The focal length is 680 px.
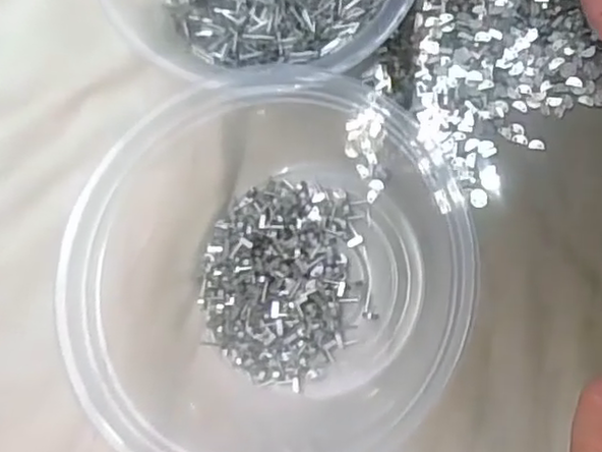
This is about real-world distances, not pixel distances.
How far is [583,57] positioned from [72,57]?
0.711 ft

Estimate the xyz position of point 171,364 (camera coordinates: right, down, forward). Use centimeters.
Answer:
(-4.8, 5.3, 28.3)

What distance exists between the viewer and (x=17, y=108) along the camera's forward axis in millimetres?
318

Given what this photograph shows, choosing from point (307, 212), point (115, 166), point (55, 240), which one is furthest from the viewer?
point (55, 240)

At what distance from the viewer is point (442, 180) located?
0.27m

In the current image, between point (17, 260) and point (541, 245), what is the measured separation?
0.21 meters

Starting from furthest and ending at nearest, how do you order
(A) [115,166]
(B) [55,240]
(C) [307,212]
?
(B) [55,240], (C) [307,212], (A) [115,166]

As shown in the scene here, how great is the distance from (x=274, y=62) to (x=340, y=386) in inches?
4.95

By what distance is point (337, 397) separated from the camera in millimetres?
266

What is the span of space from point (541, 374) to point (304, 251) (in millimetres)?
103

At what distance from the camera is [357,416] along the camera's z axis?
0.26 metres

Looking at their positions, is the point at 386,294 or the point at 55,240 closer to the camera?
the point at 386,294

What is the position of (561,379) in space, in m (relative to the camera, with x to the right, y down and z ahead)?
(0.098, 0.059, 0.249)

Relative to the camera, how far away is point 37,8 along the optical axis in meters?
0.32

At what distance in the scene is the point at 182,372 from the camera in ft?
0.92

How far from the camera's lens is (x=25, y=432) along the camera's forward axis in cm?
29.7

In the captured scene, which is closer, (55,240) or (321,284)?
(321,284)

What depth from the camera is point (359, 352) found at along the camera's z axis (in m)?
0.27

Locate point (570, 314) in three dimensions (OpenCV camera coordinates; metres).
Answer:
(0.103, 0.035, 0.251)

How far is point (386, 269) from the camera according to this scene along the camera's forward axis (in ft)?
0.89

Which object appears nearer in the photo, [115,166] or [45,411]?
[115,166]

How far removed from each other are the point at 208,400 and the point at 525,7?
198 mm
